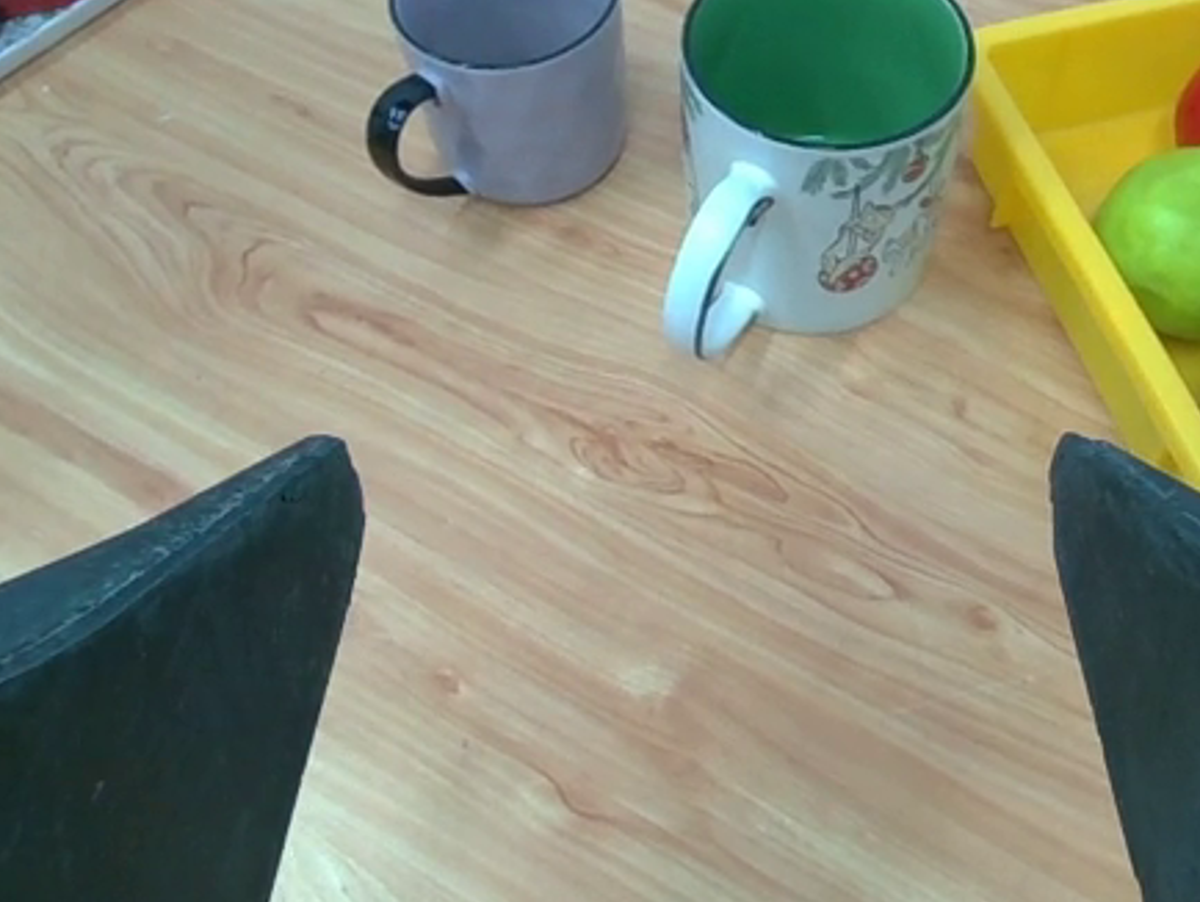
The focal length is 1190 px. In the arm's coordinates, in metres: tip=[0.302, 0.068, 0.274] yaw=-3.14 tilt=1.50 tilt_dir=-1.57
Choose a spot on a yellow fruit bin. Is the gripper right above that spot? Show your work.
Yellow fruit bin: pixel (1088, 67)
Where the gripper would land: (676, 893)
Gap right in the picture ≈ 0.168 m
Gap up in the picture ≈ 0.313 m
Picture right, in the arm's axes = (cos(yaw), sin(yaw)) = (cos(-3.14), sin(-3.14)) = (-1.000, -0.002)
Picture up, in the arm's axes = (-sin(yaw), cos(yaw)) = (0.002, -1.000)
Move = gap right · picture right + gap up · picture up = 0.168 · (-1.000, -0.002) + 0.313 · (0.002, -1.000) = (-0.167, -0.313) m
Target = tip + move = (0.302, 0.068) + (-0.167, -0.313) = (0.135, -0.245) m
Distance to move = √((-0.167)² + (-0.313)²) = 0.355 m
Lined up (within 0.02 m)? 0.355 ≥ 0.02, so no
